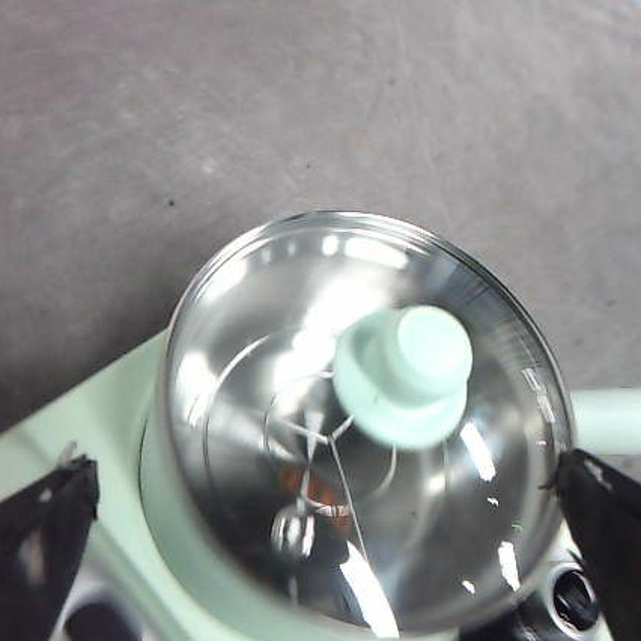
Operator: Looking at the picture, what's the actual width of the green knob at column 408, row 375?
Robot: 4.4cm
